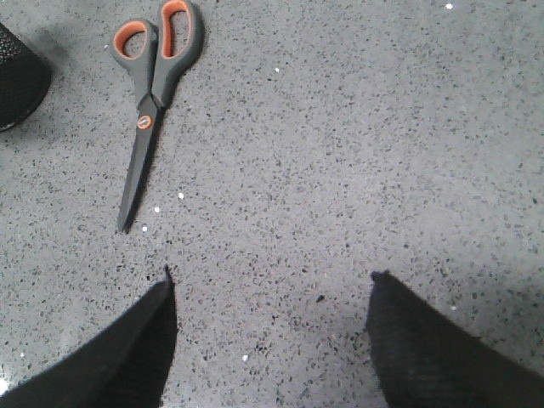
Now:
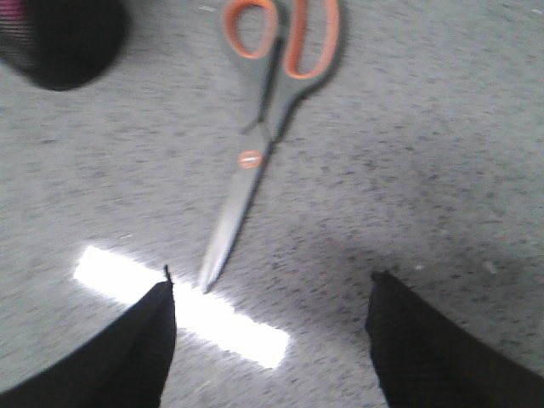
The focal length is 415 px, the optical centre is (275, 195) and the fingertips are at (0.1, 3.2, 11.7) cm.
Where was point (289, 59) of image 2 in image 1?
[163, 49]
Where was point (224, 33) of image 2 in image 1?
[116, 50]
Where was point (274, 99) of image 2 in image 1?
[157, 77]
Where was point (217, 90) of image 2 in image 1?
[119, 91]
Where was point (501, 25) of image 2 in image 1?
out of view
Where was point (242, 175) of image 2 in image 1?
[142, 135]
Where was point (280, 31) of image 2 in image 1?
[154, 37]
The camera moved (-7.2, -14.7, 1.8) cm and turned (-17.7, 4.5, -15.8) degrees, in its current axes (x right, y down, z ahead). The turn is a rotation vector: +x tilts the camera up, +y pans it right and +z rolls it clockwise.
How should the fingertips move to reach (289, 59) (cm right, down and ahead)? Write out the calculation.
Same point in image 1: (163, 49)
Lens distortion: small
With the camera's turn undone = (163, 49) rotated by (17.7, -4.5, 15.8) degrees = (176, -162)
Parallax in y = -162 − 59 = -221 px
Pixels from centre = -162 − 195 = -357 px
Depth = (focal length × move down − pixels from centre × move ahead) / parallax = (415 × (-14.7) − (-357) × 1.8) / (-221) = (-6100.5 − (-642.6)) / (-221) = -5457.9 / (-221) = 24.7 cm
Right of the camera = (x − centre x) × depth / focal length = (289 − 275) × 24.7 / 415 = 0.8 cm
Down from the camera = (y − centre y) × depth / focal length = (59 − 195) × 24.7 / 415 = -8.1 cm
From the fingertips = (right, down, depth) − fingertips = (0.8, -8.1, 24.7) − (0.1, 3.2, 11.7) = (0.7, -11.3, 13.0) cm
Between the fingers? no
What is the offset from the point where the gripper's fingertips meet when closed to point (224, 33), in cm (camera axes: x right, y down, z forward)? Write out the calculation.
Same point in image 1: (116, 50)
Lens distortion: small
With the camera's turn undone = (116, 50) rotated by (17.7, -4.5, 15.8) degrees = (118, -181)
Parallax in y = -181 − 33 = -214 px
Pixels from centre = -181 − 195 = -376 px
Depth = (focal length × move down − pixels from centre × move ahead) / parallax = (415 × (-14.7) − (-376) × 1.8) / (-214) = (-6100.5 − (-676.8)) / (-214) = -5423.7 / (-214) = 25.3 cm
Right of the camera = (x − centre x) × depth / focal length = (224 − 275) × 25.3 / 415 = -3.1 cm
Down from the camera = (y − centre y) × depth / focal length = (33 − 195) × 25.3 / 415 = -9.9 cm
From the fingertips = (right, down, depth) − fingertips = (-3.1, -9.9, 25.3) − (0.1, 3.2, 11.7) = (-3.2, -13.1, 13.6) cm
Between the fingers? no
